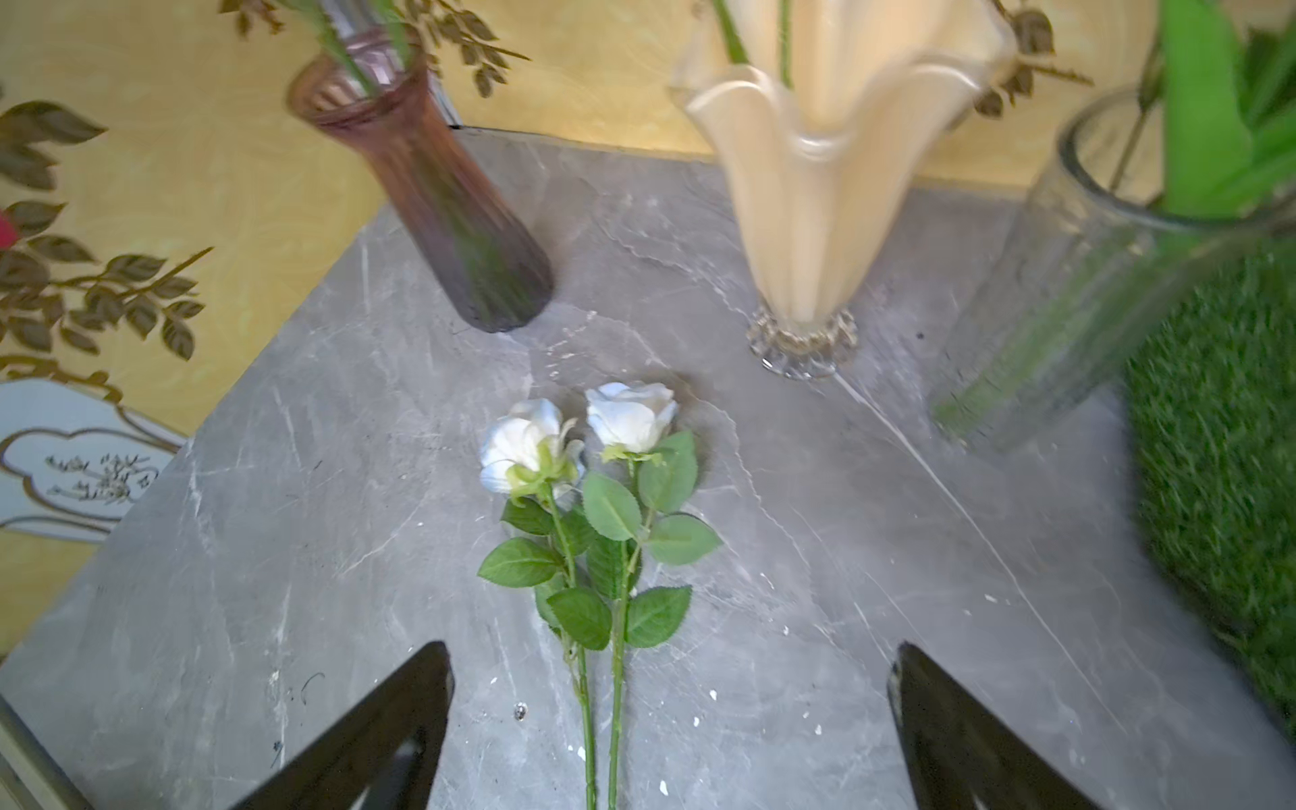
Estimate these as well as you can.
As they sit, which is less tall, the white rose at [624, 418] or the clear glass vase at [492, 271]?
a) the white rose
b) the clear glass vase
a
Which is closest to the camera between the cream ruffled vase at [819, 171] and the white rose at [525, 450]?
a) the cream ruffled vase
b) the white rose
a
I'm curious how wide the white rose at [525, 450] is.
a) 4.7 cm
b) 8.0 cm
b
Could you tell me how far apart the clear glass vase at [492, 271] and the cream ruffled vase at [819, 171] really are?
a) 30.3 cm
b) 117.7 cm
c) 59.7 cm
a
